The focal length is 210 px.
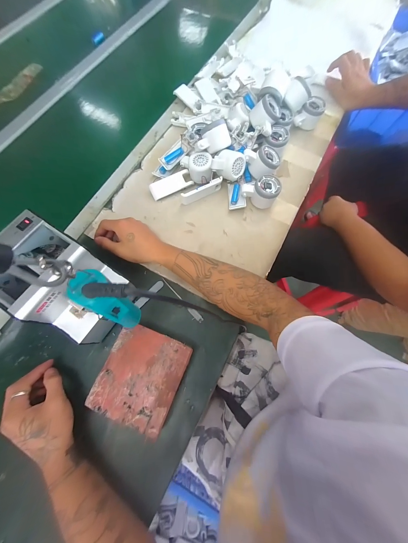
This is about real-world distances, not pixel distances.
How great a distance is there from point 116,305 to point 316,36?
40.90 inches

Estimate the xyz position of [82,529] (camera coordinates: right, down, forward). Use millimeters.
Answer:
(-159, 337, 268)

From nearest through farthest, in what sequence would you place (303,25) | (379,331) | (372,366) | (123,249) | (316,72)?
(372,366) → (123,249) → (316,72) → (303,25) → (379,331)

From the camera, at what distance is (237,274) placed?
1.202ft

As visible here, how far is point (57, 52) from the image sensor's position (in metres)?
0.836

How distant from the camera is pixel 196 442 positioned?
1.579 feet

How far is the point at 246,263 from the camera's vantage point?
0.440 metres

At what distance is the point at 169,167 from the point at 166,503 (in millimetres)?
1206

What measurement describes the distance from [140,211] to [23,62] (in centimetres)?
82.1

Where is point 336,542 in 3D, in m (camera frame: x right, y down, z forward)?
(0.105, 0.214, 0.162)

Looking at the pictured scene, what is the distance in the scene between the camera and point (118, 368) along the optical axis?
0.345 metres

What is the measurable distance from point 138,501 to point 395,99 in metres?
0.985

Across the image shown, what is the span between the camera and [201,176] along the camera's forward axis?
480 millimetres

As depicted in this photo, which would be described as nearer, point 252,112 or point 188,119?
point 252,112

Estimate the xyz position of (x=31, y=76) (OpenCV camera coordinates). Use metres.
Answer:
(-0.545, -0.618, 0.649)

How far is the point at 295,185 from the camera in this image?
0.515 meters

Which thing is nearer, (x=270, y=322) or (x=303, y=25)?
(x=270, y=322)

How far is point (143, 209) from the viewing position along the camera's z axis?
0.490 metres

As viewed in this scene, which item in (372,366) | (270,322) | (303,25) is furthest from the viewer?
(303,25)

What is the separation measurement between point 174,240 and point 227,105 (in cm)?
44.0

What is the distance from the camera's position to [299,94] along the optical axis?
50.3 centimetres

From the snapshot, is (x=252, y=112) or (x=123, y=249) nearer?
(x=123, y=249)

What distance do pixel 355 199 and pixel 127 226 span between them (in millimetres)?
904
